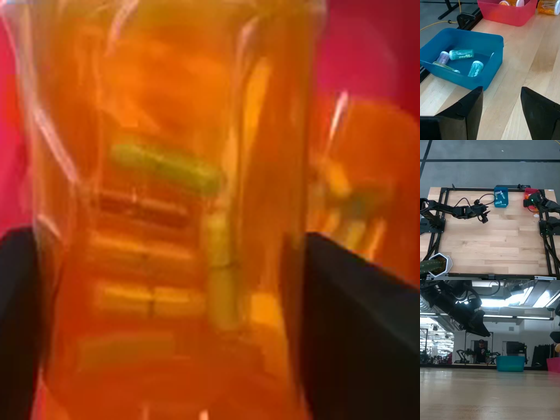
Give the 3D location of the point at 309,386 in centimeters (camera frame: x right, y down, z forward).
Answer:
(1.2, 2.3, 9.8)

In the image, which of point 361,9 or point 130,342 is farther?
point 361,9

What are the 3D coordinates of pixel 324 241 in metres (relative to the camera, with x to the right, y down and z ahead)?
(0.016, 0.004, 0.104)

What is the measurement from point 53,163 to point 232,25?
0.092 feet

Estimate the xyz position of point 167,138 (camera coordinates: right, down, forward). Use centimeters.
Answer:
(-0.5, -0.8, 8.3)

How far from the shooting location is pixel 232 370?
0.091 metres

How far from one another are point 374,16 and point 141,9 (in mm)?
176

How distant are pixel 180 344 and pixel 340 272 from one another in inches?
0.88

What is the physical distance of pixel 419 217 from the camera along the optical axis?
206 millimetres

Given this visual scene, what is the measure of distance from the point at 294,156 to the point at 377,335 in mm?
23

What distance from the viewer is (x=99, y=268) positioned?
0.287 feet

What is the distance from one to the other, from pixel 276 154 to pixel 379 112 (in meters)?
0.125

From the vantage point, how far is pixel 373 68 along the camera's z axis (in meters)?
0.243

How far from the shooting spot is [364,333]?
82 mm

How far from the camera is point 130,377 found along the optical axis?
0.090 metres

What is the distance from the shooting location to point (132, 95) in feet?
0.271

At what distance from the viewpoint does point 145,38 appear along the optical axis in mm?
81

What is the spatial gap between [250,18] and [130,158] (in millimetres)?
22

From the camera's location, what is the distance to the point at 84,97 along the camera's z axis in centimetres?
8.4

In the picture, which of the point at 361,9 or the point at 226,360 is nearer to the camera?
the point at 226,360
